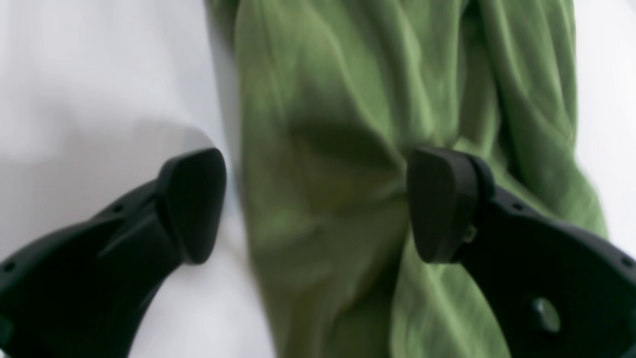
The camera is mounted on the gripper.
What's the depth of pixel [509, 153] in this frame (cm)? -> 16.0cm.
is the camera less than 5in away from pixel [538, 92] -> No.
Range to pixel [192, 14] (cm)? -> 12.9cm.
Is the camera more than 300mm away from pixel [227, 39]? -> No.
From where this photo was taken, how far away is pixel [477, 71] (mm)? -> 158mm.
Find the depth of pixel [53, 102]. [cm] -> 10.5cm.
